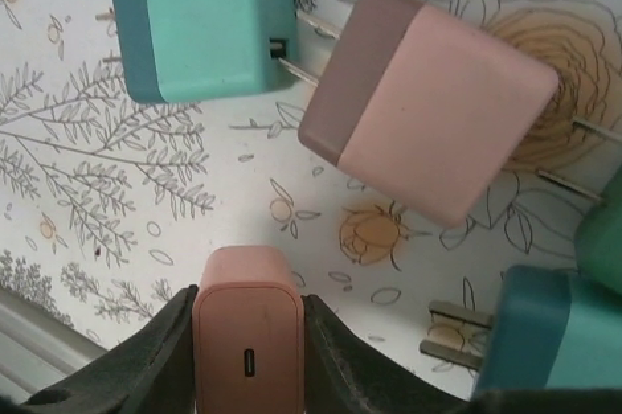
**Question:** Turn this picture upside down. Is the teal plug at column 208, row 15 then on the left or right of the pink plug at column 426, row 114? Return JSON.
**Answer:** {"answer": "right"}

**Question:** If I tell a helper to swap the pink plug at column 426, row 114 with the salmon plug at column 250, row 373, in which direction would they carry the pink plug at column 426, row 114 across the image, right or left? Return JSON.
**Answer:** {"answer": "left"}

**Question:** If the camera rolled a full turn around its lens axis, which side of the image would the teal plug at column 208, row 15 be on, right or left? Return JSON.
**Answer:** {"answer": "left"}

